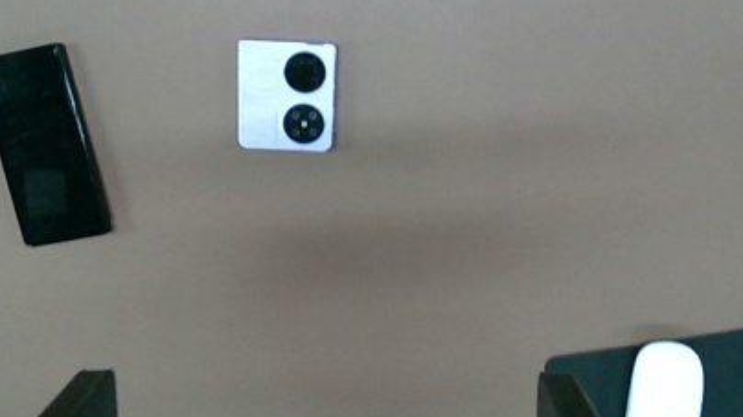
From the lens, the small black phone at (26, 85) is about 55 centimeters away.
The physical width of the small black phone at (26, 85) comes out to 7 centimeters.
